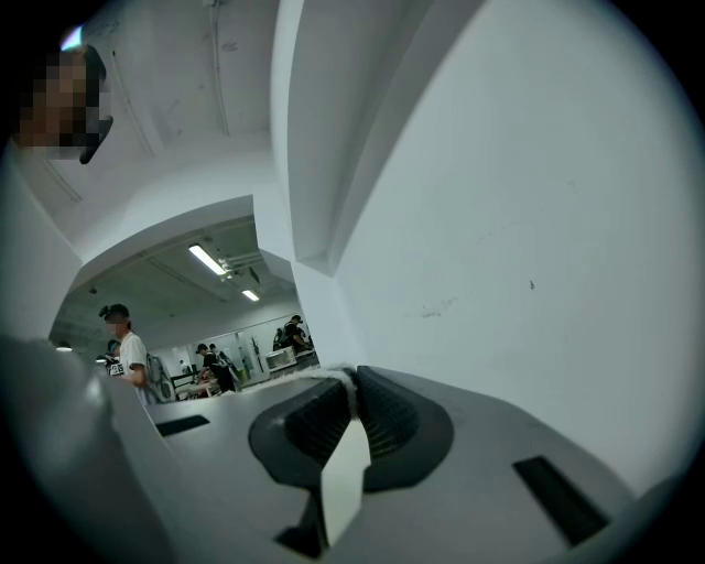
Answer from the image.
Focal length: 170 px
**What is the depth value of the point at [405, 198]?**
The range from the camera to the point at [405, 198] is 27.8 cm.

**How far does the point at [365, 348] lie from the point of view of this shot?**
From where the picture was taken, the point at [365, 348] is about 70.8 cm away.

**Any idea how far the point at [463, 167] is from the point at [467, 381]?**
Between the point at [463, 167] and the point at [467, 381], the distance is 33.7 cm.

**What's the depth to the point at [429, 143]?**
Seen from the camera, the point at [429, 143] lies at a depth of 19.3 cm.

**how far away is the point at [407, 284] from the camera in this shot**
The camera is separated from the point at [407, 284] by 34.5 cm.

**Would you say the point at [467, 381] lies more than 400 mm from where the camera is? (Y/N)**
N

